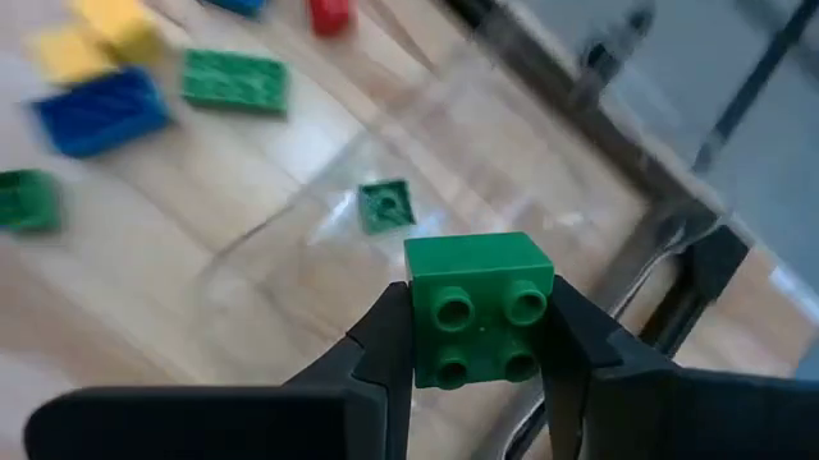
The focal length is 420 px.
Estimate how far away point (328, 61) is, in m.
0.284
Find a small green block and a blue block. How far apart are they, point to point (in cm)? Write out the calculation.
Small green block: at (385, 206), depth ≈ 26.8 cm
Blue block: at (111, 109), depth ≈ 23.5 cm
Offset across the image ≈ 16.5 cm
Depth offset = 26.8 − 23.5 = 3.3 cm
Distance = √(offset across the image² + depth offset²) = √(16.5² + 3.3²) = 16.8 cm
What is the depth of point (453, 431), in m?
0.295
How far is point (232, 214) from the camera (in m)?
0.267
